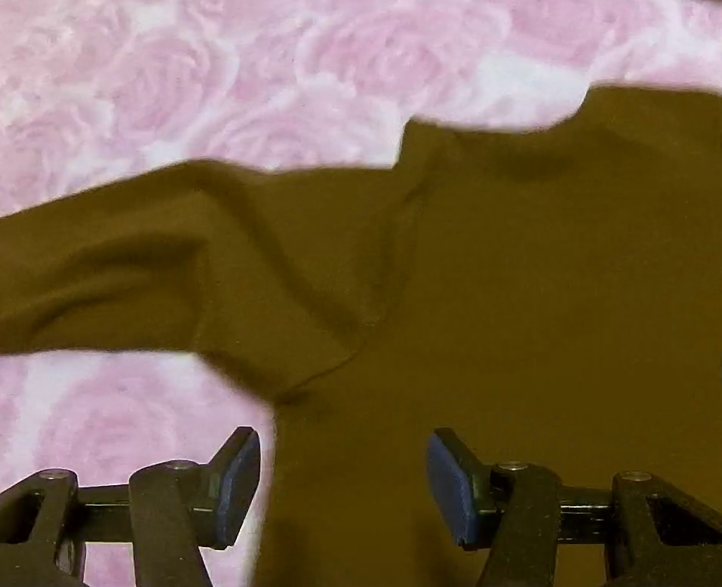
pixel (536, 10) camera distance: 37.2 cm
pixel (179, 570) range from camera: 6.1 cm
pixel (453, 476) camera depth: 10.3 cm
